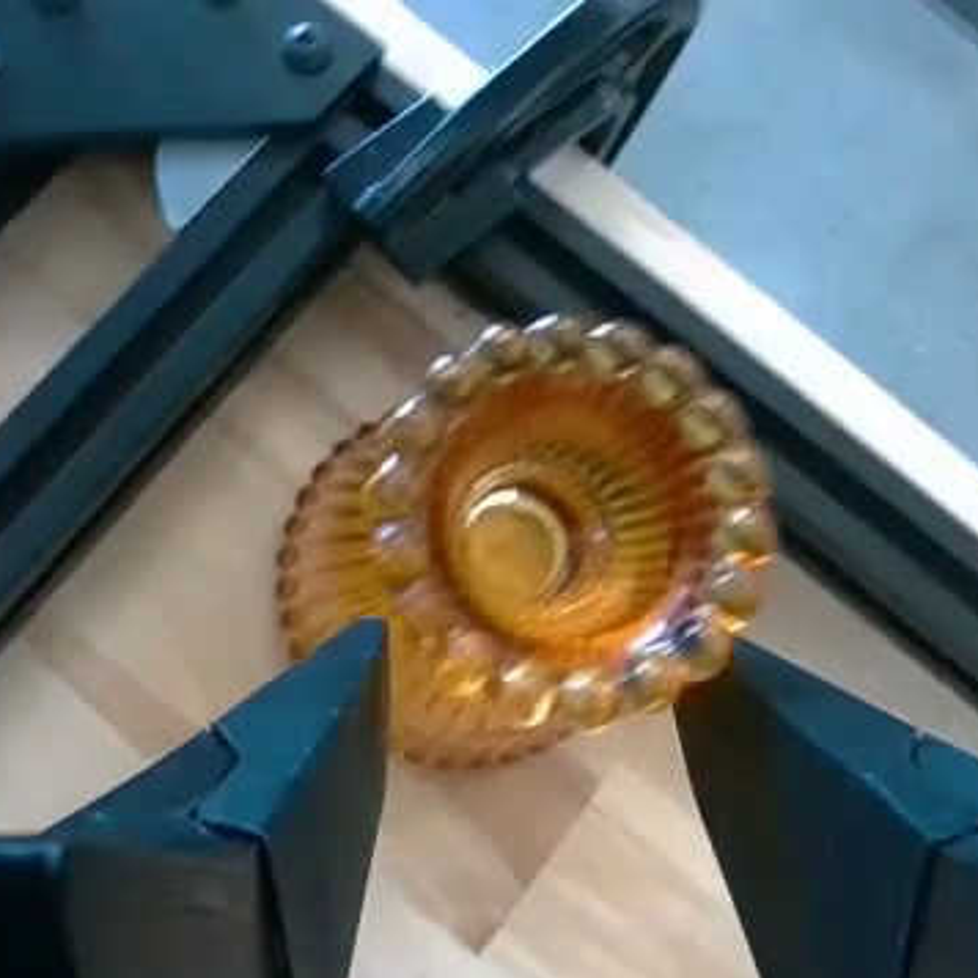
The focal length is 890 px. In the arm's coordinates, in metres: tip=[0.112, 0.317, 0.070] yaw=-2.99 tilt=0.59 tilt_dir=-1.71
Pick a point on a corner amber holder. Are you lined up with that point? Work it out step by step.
Corner amber holder: at (537, 520)
Going straight down, the gripper lands at: (537, 658)
Gap right in the picture ≈ -0.003 m
Gap up in the picture ≈ 0.016 m
Picture right, in the arm's axes = (cos(yaw), sin(yaw)) = (cos(-2.99), sin(-2.99)) = (-0.989, -0.151)
Picture up, in the arm's axes = (-sin(yaw), cos(yaw)) = (0.151, -0.989)
Move = gap right × picture right + gap up × picture up = -0.003 × (-0.989, -0.151) + 0.016 × (0.151, -0.989) = (0.005, -0.015) m
Goal = tip + move = (0.112, 0.317) + (0.005, -0.015) = (0.117, 0.302) m
Length of the move = √(0.005² + (-0.015)²) = 0.016 m
Lined up (within 0.02 m)? 0.016 < 0.02, so yes
